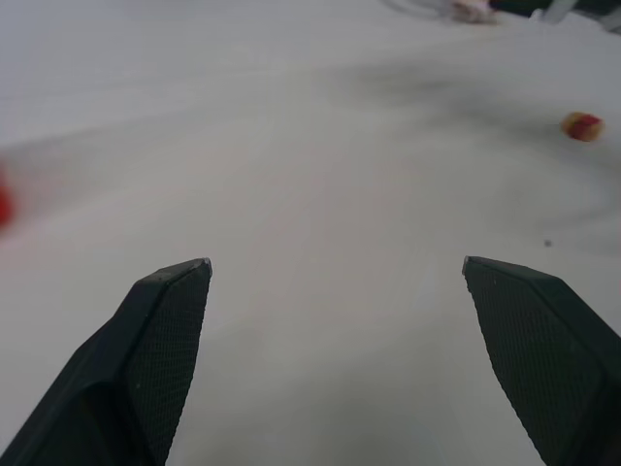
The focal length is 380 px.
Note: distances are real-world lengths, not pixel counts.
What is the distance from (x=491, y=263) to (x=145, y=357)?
3.14 inches

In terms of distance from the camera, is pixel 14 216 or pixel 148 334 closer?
pixel 148 334

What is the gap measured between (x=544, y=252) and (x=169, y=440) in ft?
0.712

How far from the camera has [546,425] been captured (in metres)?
0.069

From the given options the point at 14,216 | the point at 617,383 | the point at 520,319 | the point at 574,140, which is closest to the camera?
the point at 617,383

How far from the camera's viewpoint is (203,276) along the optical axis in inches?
3.83

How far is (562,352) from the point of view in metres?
0.066

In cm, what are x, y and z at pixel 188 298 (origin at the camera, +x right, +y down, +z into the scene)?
(-2.7, 1.4, 8.6)

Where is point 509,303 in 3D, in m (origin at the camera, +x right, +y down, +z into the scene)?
(0.043, 0.015, 0.082)

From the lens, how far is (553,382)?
0.223 ft

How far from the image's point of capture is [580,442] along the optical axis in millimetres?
62

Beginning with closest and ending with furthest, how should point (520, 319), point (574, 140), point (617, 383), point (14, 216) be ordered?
point (617, 383) < point (520, 319) < point (14, 216) < point (574, 140)

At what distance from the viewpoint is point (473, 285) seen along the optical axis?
100 millimetres

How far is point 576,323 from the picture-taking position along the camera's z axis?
0.065 meters

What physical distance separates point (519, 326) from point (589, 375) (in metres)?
0.019

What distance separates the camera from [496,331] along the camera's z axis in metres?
0.088

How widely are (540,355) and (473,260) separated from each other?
0.114 feet

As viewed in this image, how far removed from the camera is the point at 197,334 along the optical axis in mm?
91

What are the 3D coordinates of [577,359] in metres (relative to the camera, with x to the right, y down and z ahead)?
(0.044, 0.021, 0.062)

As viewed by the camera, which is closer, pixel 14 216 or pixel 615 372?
pixel 615 372

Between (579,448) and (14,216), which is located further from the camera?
(14,216)
